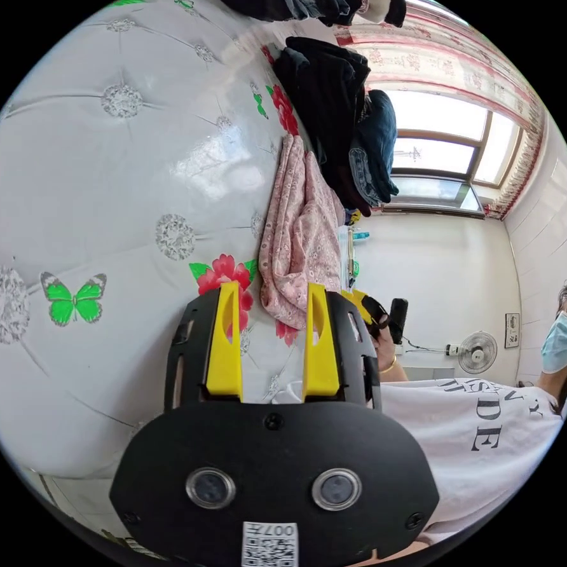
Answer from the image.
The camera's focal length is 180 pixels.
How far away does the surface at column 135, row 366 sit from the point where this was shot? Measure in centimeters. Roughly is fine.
8 cm.
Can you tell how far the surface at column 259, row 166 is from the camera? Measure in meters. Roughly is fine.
0.20 m.
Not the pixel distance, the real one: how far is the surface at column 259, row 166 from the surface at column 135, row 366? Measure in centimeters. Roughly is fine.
24 cm.
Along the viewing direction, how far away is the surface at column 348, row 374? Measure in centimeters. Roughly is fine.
7 cm.
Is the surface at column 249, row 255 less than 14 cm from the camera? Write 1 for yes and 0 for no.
0
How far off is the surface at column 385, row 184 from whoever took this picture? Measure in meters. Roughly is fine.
0.50 m.
